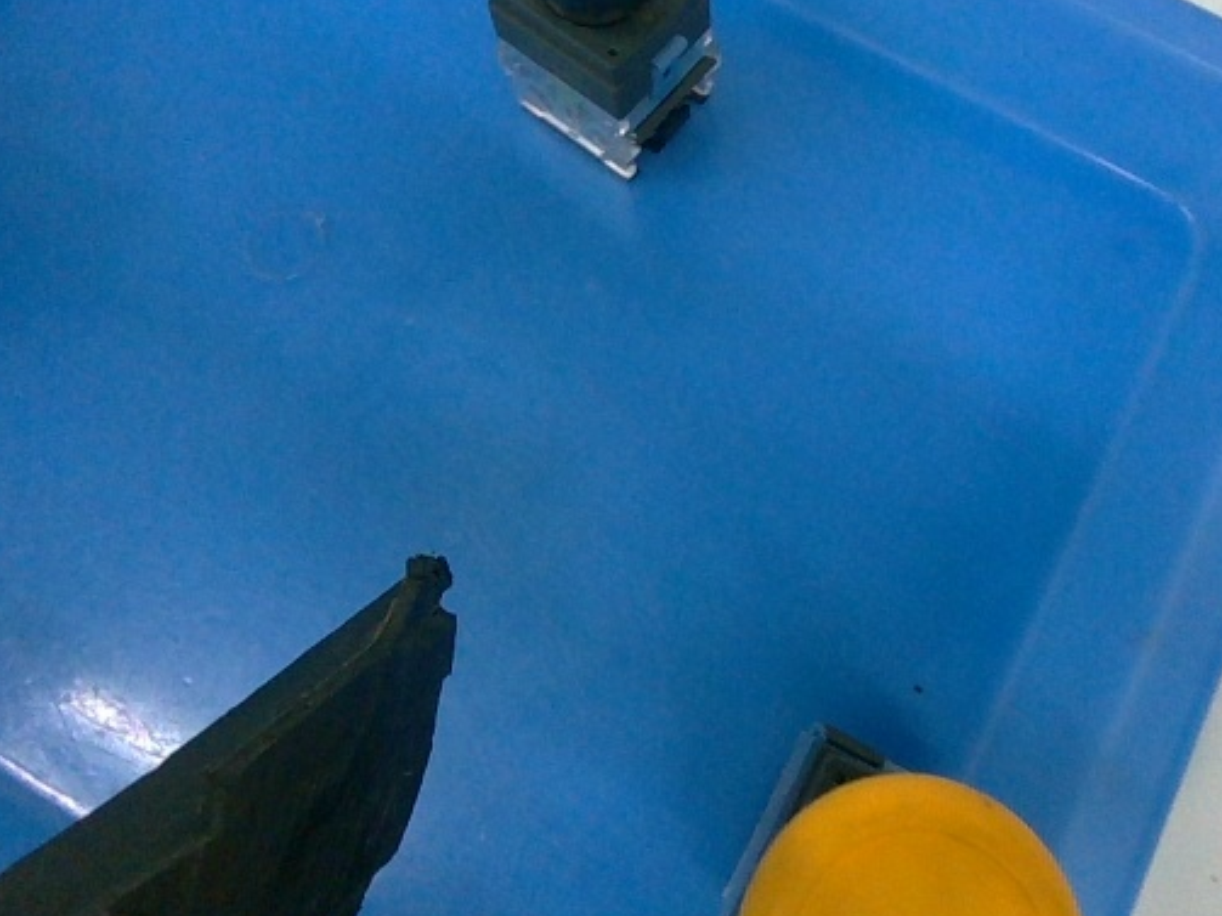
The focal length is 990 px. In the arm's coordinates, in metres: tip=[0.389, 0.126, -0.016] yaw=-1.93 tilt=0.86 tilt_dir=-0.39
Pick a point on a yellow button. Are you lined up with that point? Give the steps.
Yellow button: pixel (897, 863)
Where the gripper would land if lowered straight down: (793, 672)
Gap right in the image ≈ 0.006 m
Gap up in the image ≈ -0.024 m
Image right, in the arm's axes = (cos(yaw), sin(yaw)) = (cos(-1.93), sin(-1.93)) = (-0.352, -0.936)
Image up, in the arm's axes = (-sin(yaw), cos(yaw)) = (0.936, -0.352)
Move = gap right × image right + gap up × image up = 0.006 × (-0.352, -0.936) + (-0.024) × (0.936, -0.352) = (-0.025, 0.003) m
New position = tip + move = (0.389, 0.126) + (-0.025, 0.003) = (0.364, 0.129) m
Length of the move = √((-0.025)² + 0.003²) = 0.025 m
Lined up (within 0.02 m)? 0.025 ≥ 0.02, so no
